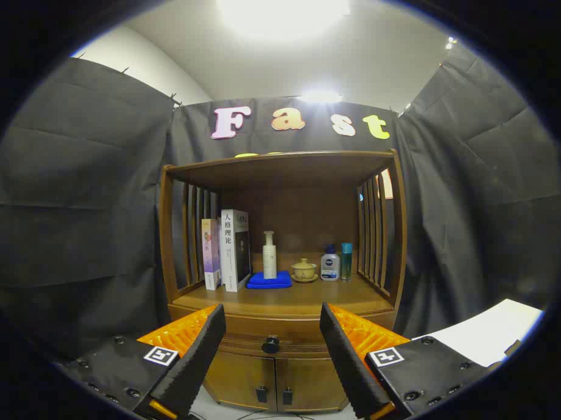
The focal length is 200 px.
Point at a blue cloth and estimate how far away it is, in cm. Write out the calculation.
Pixel: (282, 281)
Endpoints: (248, 282), (290, 278)
Apparent size = sqrt((290 - 248)^2 + (282 - 278)^2) = 42 px
Physical size ≈ 13.0 cm
Distance = focal length * physical size / apparent size = 200 * 13.0 / 42 = 61.9 cm
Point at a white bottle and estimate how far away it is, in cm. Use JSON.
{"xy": [269, 249], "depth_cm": 63.6}
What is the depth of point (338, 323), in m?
0.11
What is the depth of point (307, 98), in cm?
130.5
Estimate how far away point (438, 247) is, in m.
0.83
